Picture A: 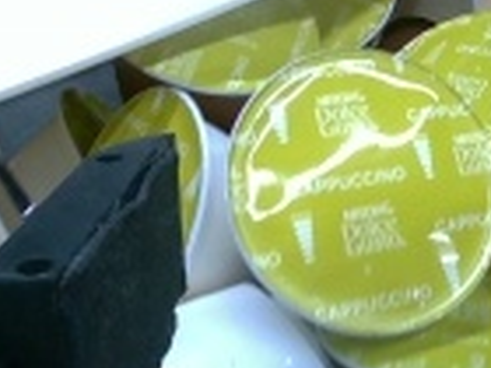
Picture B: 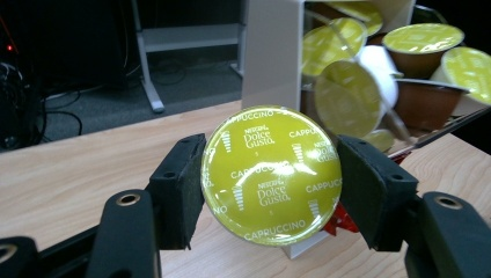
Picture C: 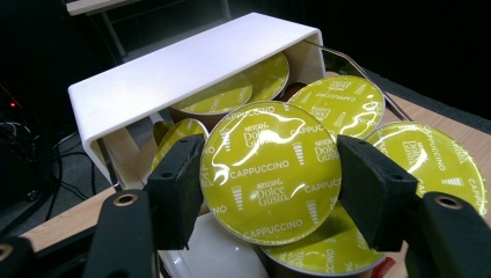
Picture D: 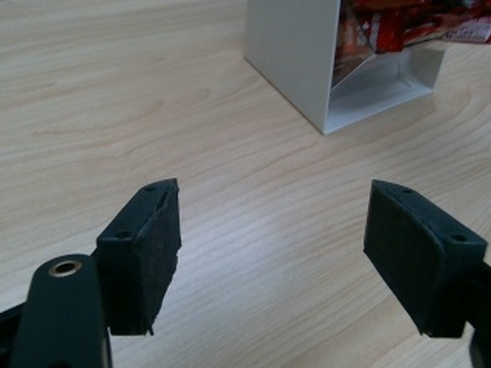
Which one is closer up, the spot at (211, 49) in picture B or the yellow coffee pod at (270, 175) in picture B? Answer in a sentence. Of the yellow coffee pod at (270, 175) in picture B and the spot at (211, 49) in picture B, the one nearer the lens is the yellow coffee pod at (270, 175) in picture B.
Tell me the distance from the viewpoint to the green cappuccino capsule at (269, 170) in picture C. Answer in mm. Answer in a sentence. The green cappuccino capsule at (269, 170) in picture C lies at roughly 79 mm from the camera.
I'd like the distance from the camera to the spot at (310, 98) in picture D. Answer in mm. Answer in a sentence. The depth of the spot at (310, 98) in picture D is 262 mm.
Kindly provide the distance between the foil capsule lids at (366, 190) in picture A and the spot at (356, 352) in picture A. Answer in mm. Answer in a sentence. The estimated distance from the spot at (356, 352) in picture A to the foil capsule lids at (366, 190) in picture A is 29 mm.
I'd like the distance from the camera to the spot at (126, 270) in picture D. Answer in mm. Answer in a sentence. The spot at (126, 270) in picture D appears at a camera distance of 69 mm.
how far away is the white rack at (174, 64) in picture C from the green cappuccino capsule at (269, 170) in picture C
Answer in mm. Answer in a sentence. distance from the green cappuccino capsule at (269, 170) in picture C to the white rack at (174, 64) in picture C is roughly 94 mm
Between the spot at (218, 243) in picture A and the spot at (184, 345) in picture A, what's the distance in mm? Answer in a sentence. The straight-line distance between the spot at (218, 243) in picture A and the spot at (184, 345) in picture A is 22 mm.
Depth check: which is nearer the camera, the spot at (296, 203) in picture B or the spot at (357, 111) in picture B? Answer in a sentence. For the spot at (296, 203) in picture B versus the spot at (357, 111) in picture B, closer to the camera is the spot at (296, 203) in picture B.
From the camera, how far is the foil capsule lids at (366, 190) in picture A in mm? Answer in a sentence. The depth at the foil capsule lids at (366, 190) in picture A is 135 mm.
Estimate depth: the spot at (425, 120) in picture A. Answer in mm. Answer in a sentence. The distance from the camera to the spot at (425, 120) in picture A is 141 mm.
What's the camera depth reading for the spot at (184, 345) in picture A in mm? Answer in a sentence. In camera coordinates, the spot at (184, 345) in picture A has a depth of 137 mm.
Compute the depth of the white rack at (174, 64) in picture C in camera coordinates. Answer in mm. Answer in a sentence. Along the camera's viewing axis, the white rack at (174, 64) in picture C is 141 mm out.
